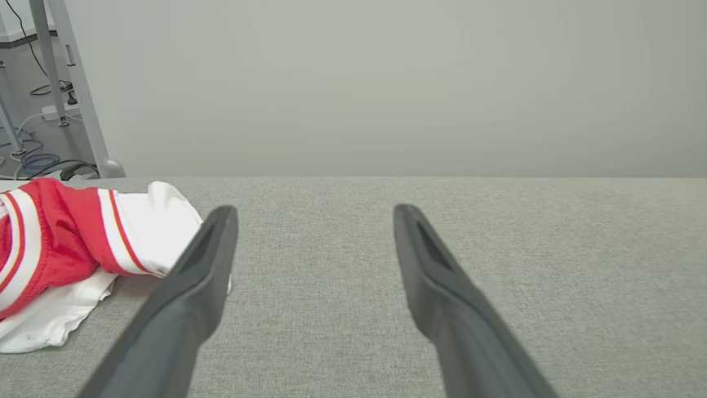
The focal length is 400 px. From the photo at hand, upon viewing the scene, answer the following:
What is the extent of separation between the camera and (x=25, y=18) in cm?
223.4

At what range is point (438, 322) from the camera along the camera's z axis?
79 mm

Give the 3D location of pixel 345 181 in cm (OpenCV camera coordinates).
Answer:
(-1.0, -2.1, 45.8)

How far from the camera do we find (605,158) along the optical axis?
2.365 feet

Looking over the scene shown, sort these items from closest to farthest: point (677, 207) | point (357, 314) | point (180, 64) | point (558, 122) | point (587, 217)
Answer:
point (357, 314)
point (587, 217)
point (677, 207)
point (180, 64)
point (558, 122)

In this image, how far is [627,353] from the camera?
281 mm

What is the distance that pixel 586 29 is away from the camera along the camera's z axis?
60.0cm

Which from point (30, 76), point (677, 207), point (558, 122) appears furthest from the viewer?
point (30, 76)

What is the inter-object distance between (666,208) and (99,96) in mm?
800

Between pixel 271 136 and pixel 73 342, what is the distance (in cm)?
48.2

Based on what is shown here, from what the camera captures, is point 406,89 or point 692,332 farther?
point 406,89

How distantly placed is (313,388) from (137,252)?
14.8 cm

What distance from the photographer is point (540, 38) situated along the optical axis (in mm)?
604

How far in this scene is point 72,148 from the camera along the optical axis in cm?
120.9

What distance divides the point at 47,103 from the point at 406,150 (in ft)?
5.390

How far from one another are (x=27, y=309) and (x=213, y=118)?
465 mm

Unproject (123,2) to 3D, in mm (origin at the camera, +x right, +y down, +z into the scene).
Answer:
(-341, -294, 541)

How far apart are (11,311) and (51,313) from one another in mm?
24

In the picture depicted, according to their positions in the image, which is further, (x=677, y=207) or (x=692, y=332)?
(x=677, y=207)

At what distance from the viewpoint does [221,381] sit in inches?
9.26

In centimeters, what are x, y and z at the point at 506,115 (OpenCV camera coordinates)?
(24.2, -13.4, 67.1)

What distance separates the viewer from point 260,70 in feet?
2.003

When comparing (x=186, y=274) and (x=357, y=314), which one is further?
(x=357, y=314)
